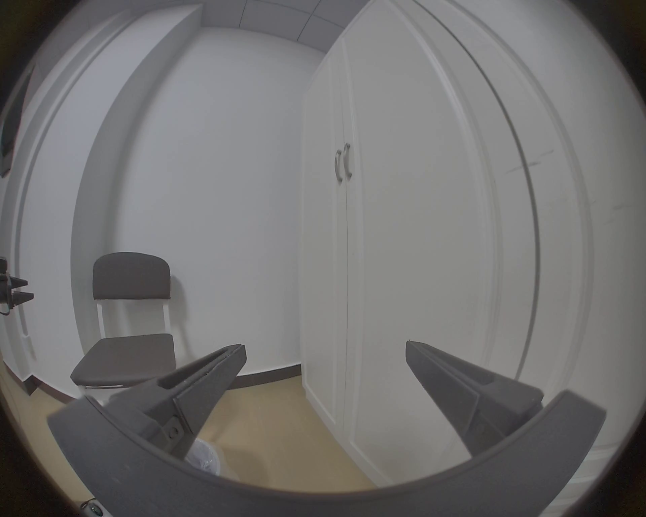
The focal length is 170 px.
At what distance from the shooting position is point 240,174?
0.88 metres

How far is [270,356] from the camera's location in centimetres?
96.0

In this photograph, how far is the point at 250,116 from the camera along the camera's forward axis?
87.7 cm

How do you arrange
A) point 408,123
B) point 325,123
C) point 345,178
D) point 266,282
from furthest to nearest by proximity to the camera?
point 266,282 > point 325,123 > point 345,178 > point 408,123

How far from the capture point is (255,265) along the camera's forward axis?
3.053 feet

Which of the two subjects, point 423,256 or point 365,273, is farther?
point 365,273

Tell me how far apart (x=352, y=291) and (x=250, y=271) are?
66.2 cm

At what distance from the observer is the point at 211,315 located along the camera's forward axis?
810mm

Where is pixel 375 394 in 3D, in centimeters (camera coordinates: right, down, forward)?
(13.1, 33.7, 35.9)

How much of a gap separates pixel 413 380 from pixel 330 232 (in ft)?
1.49

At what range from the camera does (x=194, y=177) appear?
75.7 cm

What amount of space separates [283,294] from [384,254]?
773 mm

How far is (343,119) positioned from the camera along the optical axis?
1.558 feet

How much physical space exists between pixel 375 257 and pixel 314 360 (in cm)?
55.3

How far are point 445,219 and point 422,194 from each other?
0.07 metres

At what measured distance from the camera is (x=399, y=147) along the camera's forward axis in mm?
302

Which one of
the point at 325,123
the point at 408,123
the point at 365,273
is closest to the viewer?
the point at 408,123

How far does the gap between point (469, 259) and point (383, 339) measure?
24.4cm

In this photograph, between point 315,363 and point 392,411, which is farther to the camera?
point 315,363

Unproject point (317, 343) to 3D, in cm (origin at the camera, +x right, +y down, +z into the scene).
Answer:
(-2.1, 33.0, 64.7)

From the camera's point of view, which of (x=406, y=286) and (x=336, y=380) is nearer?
(x=406, y=286)

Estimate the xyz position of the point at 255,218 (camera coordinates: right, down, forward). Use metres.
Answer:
(-0.381, -0.234, 0.927)

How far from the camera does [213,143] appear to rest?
788mm
